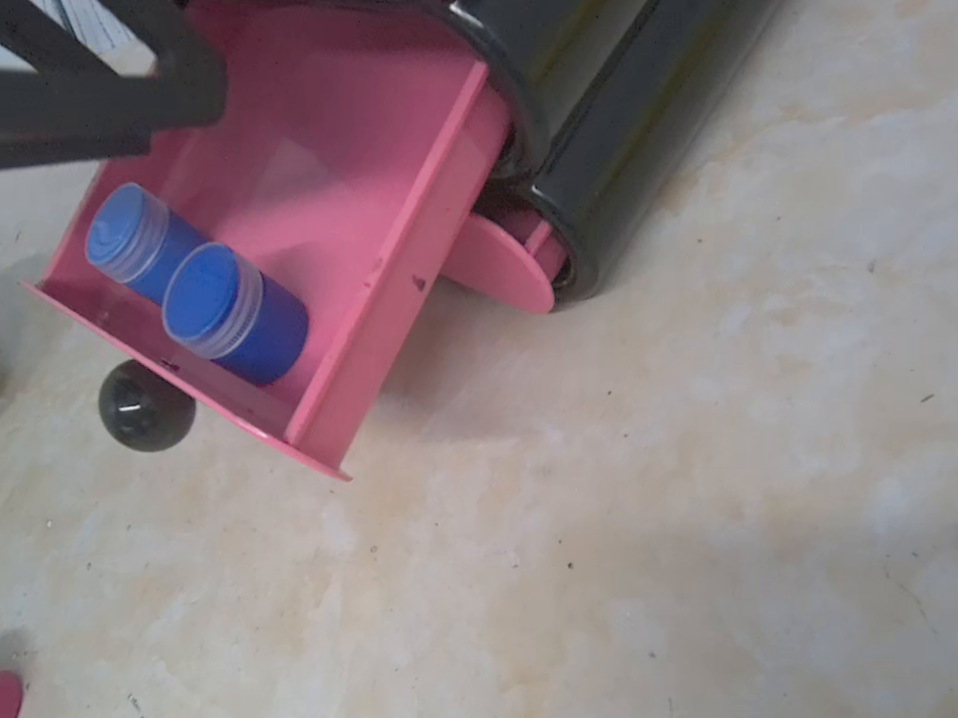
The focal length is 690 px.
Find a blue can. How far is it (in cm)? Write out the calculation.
Location: (234, 315)
Opposite edges: (207, 358), (264, 274)
Apparent size = sqrt((264 - 207)^2 + (358 - 274)^2) = 102 px
Actual size: about 3.0 cm
Distance = focal length * actual size / apparent size = 690 * 3.0 / 102 = 20.3 cm
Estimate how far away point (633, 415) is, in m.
0.243
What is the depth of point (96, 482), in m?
0.343
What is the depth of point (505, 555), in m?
0.242
